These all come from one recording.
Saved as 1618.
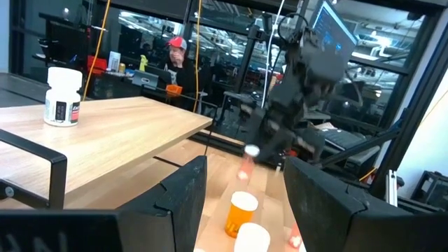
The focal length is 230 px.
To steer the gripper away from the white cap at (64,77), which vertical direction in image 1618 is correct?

Down.

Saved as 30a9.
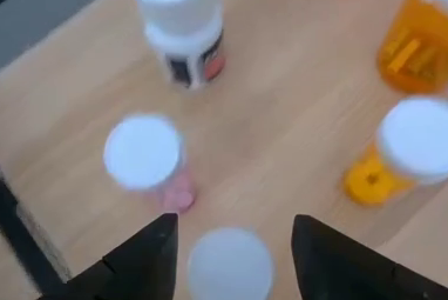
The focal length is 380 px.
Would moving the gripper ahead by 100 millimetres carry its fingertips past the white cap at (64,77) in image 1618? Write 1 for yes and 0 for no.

0

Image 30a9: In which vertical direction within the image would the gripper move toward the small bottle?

Up.

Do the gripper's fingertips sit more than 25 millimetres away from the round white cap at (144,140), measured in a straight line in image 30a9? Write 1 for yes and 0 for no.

1

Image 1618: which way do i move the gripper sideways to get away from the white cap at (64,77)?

Right.

